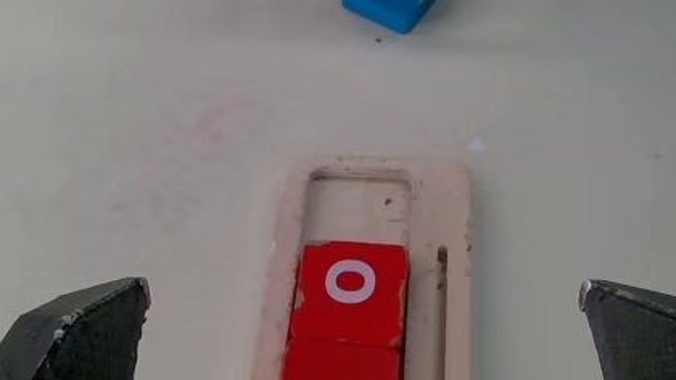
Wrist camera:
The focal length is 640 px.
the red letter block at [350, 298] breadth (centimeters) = 2.9
